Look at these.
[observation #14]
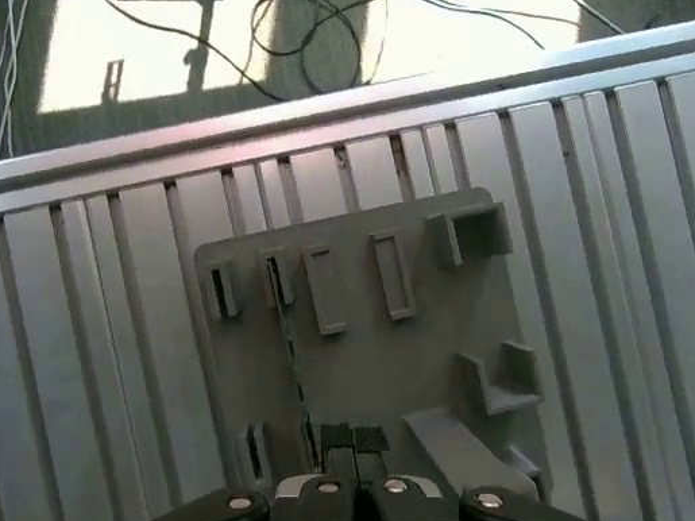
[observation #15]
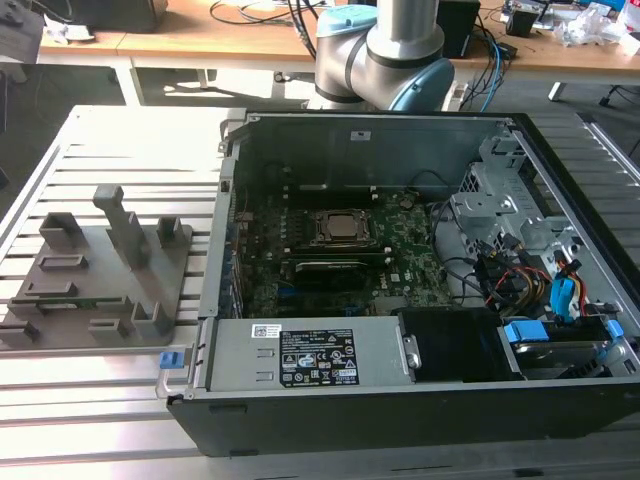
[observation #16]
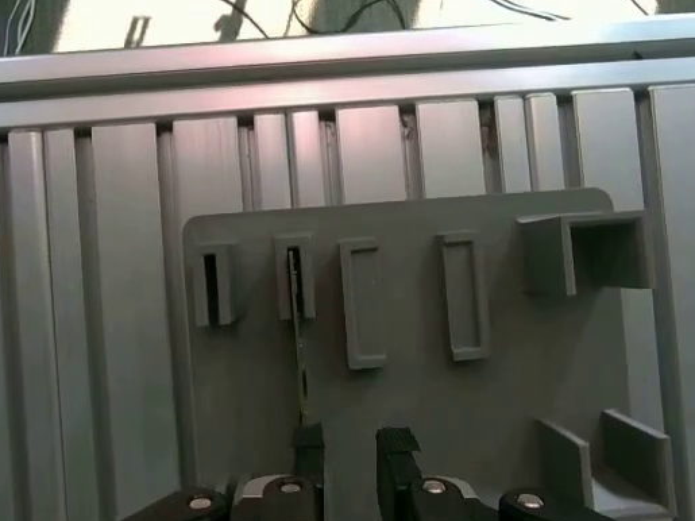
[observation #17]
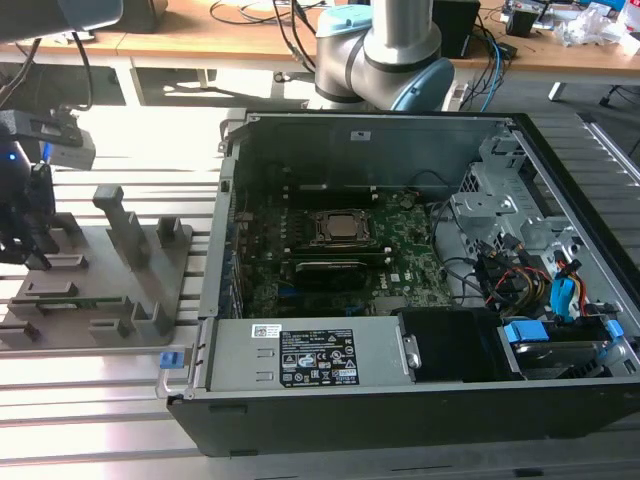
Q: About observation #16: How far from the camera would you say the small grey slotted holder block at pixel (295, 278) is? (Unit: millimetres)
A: roughly 228 mm
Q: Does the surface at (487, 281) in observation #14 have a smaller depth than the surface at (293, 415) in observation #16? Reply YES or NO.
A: NO
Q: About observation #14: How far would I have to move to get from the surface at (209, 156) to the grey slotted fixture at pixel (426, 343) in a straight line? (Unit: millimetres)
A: roughly 194 mm
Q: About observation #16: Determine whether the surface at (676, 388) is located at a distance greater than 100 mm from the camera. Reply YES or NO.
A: YES
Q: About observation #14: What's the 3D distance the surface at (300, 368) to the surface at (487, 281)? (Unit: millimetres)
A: roughly 140 mm
